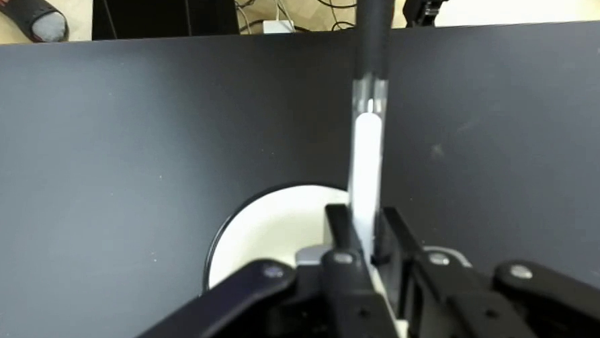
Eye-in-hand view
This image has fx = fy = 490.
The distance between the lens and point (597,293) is 0.115 m.
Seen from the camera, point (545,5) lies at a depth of 1.682 m.
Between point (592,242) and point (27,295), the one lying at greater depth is point (592,242).
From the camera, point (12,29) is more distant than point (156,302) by 1.072 m.
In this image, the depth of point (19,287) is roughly 0.277 m.
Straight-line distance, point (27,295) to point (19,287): 0.007 m.
